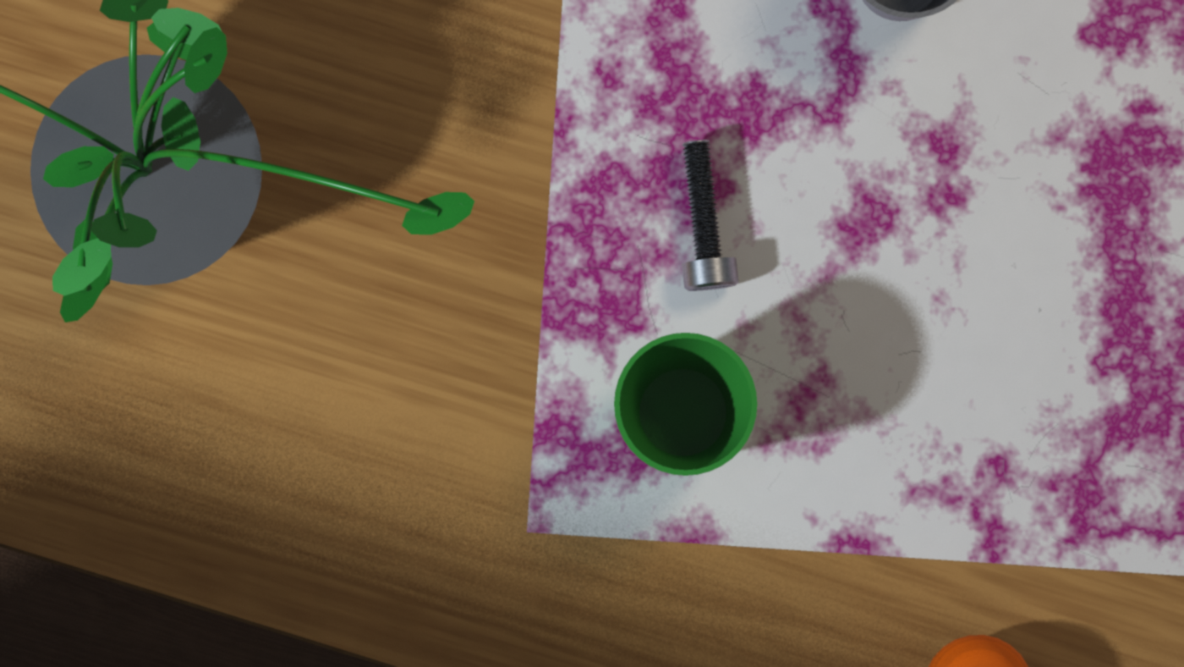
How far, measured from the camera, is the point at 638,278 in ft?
9.383

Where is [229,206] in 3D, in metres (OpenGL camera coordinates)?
(-0.194, 0.068, -2.751)

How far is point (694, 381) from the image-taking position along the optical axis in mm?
2852

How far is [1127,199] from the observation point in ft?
9.395

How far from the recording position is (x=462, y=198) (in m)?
2.472

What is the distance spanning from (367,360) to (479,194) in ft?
0.366

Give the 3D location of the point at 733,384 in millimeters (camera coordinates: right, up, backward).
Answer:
(78, -28, -2810)

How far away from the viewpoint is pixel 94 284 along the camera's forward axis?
262.7 centimetres

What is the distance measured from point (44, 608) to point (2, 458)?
0.738m

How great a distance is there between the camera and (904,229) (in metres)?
2.862

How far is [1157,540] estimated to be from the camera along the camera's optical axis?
112.20 inches

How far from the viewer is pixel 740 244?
286.1 cm

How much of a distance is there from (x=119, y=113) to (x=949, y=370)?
0.484 m

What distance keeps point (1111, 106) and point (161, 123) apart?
0.556 meters
